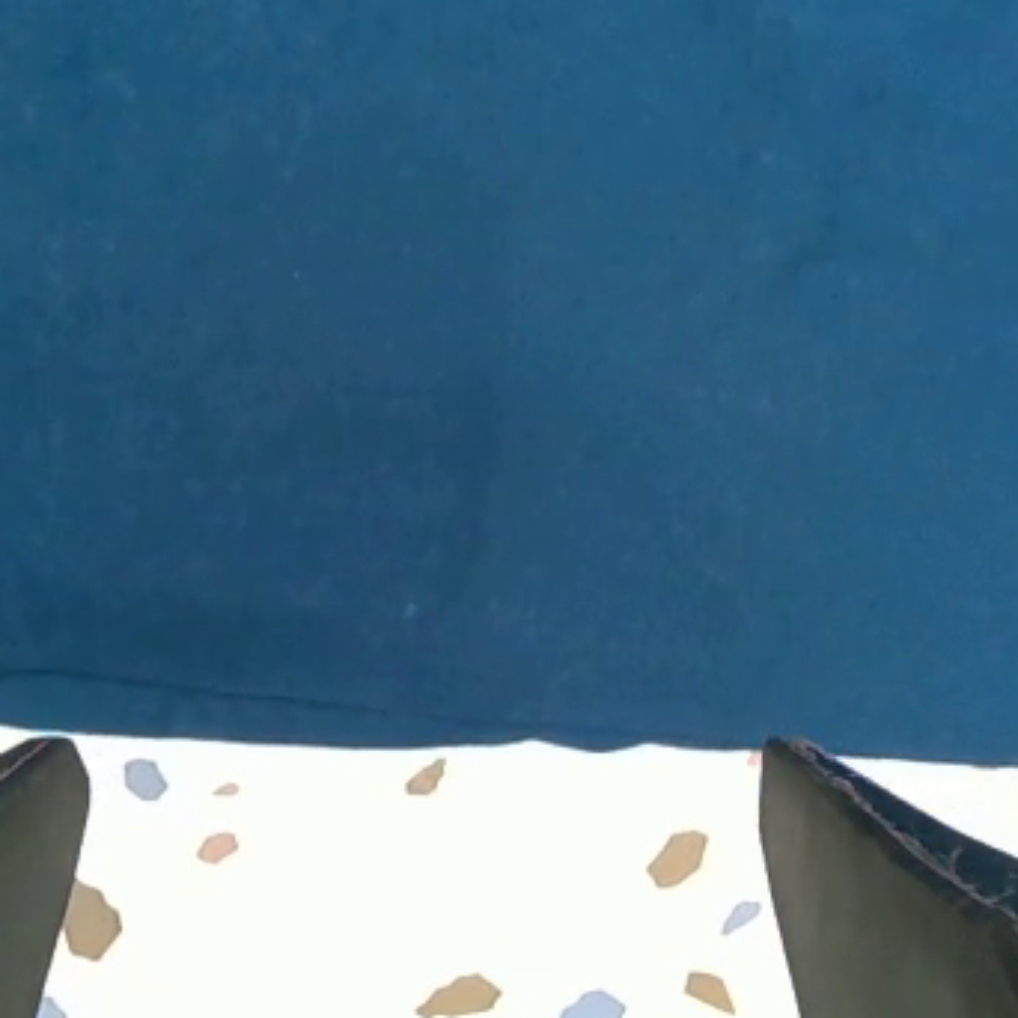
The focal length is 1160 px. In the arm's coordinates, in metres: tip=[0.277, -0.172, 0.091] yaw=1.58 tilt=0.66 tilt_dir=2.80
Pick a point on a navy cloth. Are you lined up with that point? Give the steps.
Navy cloth: at (352, 296)
Where the gripper would land, going straight down: (325, 609)
Offset right in the picture ≈ 0.007 m
Offset up in the picture ≈ 0.058 m
Picture right, in the arm's axes = (cos(yaw), sin(yaw)) = (cos(1.58), sin(1.58)) = (-0.009, 1.000)
Picture up, in the arm's axes = (-sin(yaw), cos(yaw)) = (-1.000, -0.009)
Move = offset right × picture right + offset up × picture up = 0.007 × (-0.009, 1.000) + 0.058 × (-1.000, -0.009) = (-0.058, 0.006) m
Target = tip + move = (0.277, -0.172) + (-0.058, 0.006) = (0.219, -0.166) m
Distance to move = √((-0.058)² + 0.006²) = 0.058 m
Lined up (within 0.02 m)? 0.058 ≥ 0.02, so no
